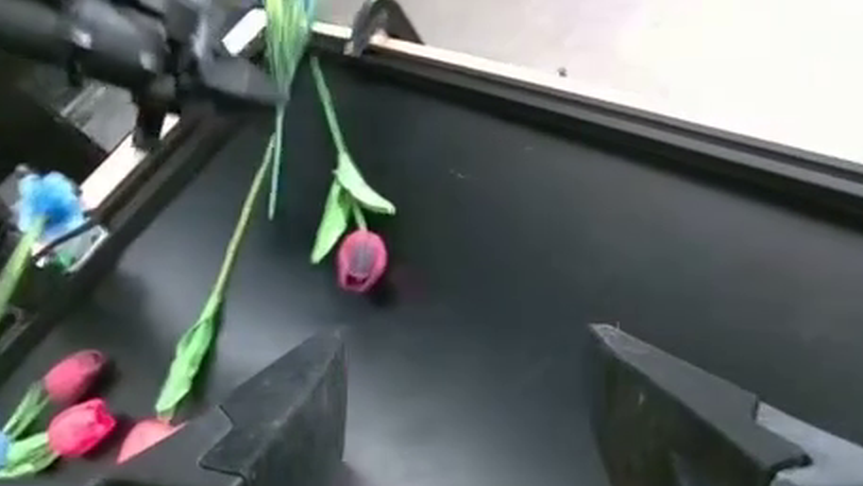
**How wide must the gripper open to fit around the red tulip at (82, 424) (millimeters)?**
about 36 millimeters

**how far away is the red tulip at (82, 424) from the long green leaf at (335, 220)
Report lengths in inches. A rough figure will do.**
about 10 inches

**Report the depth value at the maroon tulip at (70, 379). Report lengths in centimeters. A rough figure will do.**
about 50 centimeters

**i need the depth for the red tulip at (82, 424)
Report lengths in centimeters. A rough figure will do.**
about 46 centimeters

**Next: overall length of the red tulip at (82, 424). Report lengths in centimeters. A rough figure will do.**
about 5 centimeters

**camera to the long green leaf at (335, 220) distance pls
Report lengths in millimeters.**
about 481 millimeters

